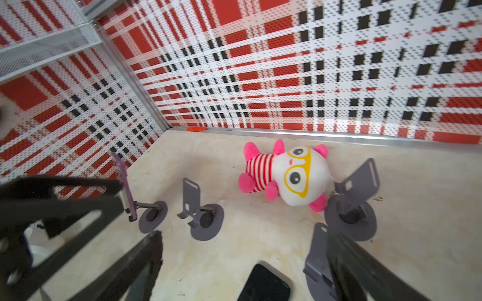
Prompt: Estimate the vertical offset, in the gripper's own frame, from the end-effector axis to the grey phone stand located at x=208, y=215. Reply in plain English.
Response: You'd move 0.230 metres down.

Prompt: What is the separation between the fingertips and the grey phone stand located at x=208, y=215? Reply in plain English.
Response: The gap is 0.333 metres.

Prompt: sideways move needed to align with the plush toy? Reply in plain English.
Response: For the plush toy: 0.095 metres right.

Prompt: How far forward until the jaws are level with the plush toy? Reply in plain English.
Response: Approx. 0.205 metres.

